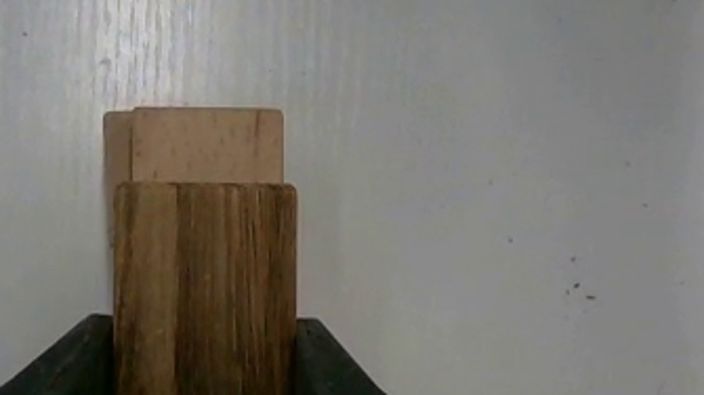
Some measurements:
Is the gripper pointing at the dark brown block located at column 204, row 253 tightly enough, meaning within 0.93cm? Yes or no?

no

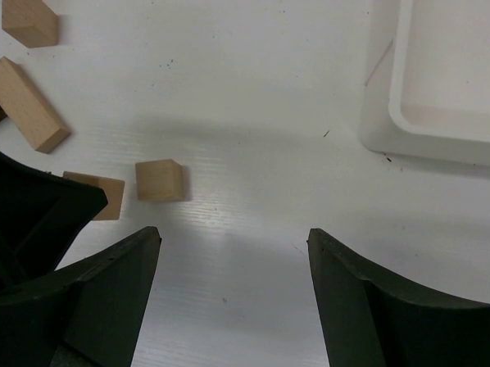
Is the gripper pointing at the small cube located at column 158, row 178 tightly enough, meaning within 3.6cm? Yes or no?

no

